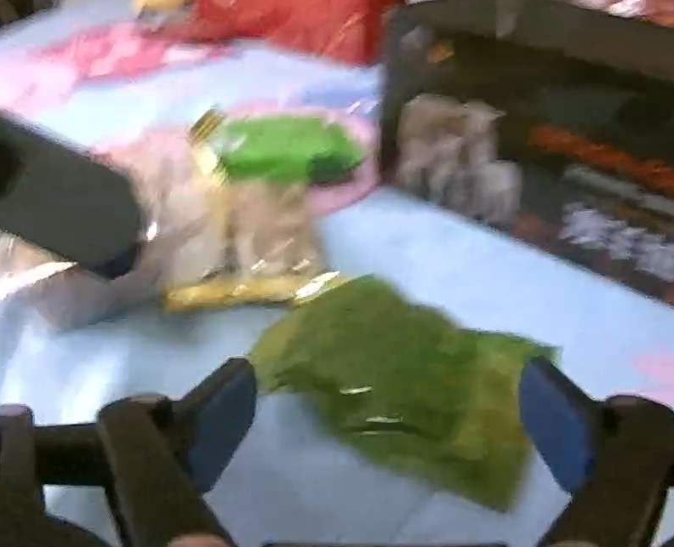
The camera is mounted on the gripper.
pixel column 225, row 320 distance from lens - 212 millimetres
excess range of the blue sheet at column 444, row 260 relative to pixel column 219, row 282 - 33 millimetres
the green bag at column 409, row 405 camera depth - 169 millimetres
